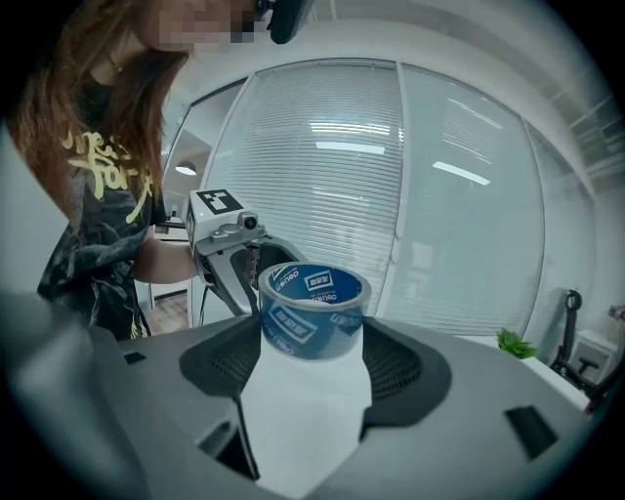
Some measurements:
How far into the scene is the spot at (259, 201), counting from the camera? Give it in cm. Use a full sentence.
The distance from the camera to the spot at (259, 201) is 67.7 centimetres.
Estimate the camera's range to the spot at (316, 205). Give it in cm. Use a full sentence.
The image puts the spot at (316, 205) at a depth of 60.8 centimetres.
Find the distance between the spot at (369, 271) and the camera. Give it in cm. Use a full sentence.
From the lens, the spot at (369, 271) is about 55.8 centimetres away.
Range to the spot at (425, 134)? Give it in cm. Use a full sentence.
In camera coordinates, the spot at (425, 134) has a depth of 47.8 centimetres.
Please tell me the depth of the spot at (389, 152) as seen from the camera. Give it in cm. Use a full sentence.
Seen from the camera, the spot at (389, 152) lies at a depth of 52.7 centimetres.
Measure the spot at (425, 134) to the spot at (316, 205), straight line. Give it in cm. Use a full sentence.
The spot at (425, 134) and the spot at (316, 205) sit about 62.1 centimetres from each other.
